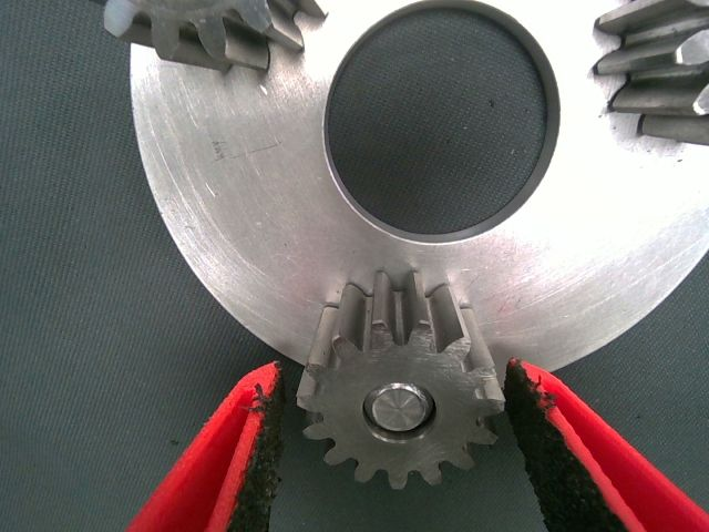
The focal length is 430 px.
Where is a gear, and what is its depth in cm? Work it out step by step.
Position in the image: (400, 385)
Opposite edges: (311, 352), (499, 412)
Apparent span = √((499 - 311)² + (412 - 352)²) = 197 px
Physical span ≈ 3.9 cm
Depth = focal length · physical span / apparent span = 430 · 3.9 / 197 = 8.5 cm
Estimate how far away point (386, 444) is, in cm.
9.0
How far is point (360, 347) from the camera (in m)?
0.082
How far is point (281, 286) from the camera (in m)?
0.107
